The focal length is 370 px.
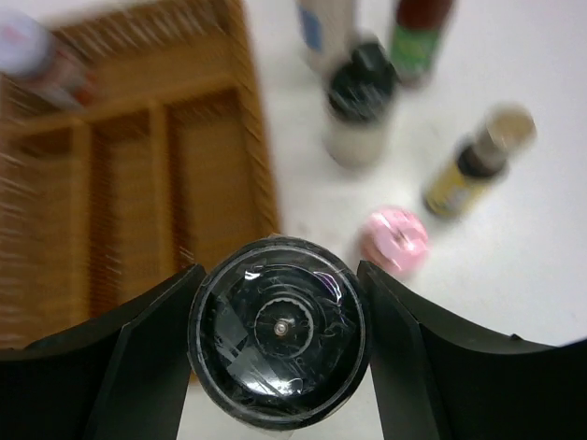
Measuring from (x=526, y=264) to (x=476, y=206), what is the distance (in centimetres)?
6.9

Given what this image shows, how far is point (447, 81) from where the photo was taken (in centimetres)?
39.4

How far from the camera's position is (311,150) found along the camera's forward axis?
0.396 meters

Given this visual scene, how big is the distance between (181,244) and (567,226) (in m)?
0.367

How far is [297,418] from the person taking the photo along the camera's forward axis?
0.334 feet

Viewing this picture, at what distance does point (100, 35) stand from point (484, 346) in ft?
1.635

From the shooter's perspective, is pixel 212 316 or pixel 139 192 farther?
pixel 139 192

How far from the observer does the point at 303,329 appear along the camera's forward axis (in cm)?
10.9

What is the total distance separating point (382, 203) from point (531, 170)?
0.486 ft

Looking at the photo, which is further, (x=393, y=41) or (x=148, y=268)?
(x=148, y=268)

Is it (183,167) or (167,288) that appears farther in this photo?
(183,167)

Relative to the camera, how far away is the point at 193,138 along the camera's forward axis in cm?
40.7

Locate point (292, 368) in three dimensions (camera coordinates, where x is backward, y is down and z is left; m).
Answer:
(-0.106, 0.043, 0.000)

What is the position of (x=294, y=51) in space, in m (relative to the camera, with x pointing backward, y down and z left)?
(-0.428, -0.196, -0.002)

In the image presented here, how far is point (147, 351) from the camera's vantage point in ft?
0.298

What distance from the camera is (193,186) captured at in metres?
0.393

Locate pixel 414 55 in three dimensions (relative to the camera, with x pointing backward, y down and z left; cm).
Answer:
(-34.5, -15.5, -11.4)

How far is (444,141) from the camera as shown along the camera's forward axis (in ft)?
1.241

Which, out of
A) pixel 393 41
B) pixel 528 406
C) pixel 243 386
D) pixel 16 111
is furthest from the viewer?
pixel 16 111

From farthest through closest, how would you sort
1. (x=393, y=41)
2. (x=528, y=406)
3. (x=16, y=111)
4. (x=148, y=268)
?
(x=16, y=111), (x=148, y=268), (x=393, y=41), (x=528, y=406)

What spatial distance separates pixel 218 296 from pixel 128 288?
1.009ft

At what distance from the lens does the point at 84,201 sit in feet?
1.164

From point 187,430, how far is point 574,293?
1.241 ft
